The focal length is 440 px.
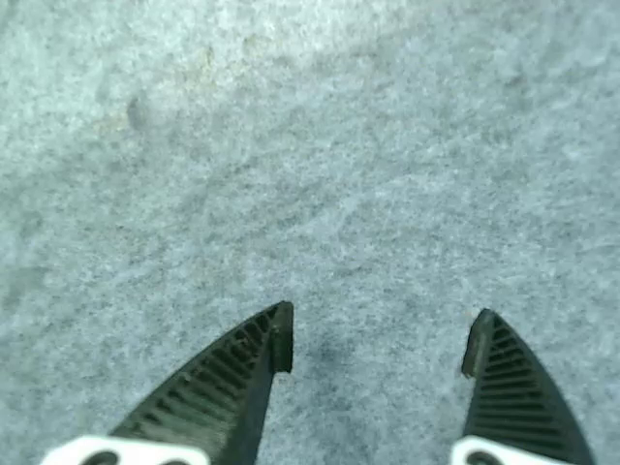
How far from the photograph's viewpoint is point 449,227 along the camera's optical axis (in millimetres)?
130

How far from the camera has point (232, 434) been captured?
7.8 cm

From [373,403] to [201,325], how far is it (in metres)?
0.057

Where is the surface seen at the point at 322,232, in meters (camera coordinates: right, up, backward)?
(0.001, 0.000, -0.133)

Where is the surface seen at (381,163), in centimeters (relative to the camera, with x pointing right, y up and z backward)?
(1.9, 2.1, -13.2)

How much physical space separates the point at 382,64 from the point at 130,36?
0.081 meters

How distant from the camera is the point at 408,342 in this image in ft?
0.427

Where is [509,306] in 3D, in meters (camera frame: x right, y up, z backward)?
(0.055, -0.021, -0.128)

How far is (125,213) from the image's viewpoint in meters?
0.139

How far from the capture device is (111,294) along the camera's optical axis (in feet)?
0.455

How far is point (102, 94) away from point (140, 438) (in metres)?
0.110

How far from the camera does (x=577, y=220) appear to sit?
126mm

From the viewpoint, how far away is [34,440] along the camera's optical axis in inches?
5.52

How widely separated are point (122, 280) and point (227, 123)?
59mm

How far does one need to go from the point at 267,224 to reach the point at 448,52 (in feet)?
0.245

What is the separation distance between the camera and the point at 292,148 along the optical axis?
0.442ft

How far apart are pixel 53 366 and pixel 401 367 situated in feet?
0.360

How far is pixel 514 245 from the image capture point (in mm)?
128
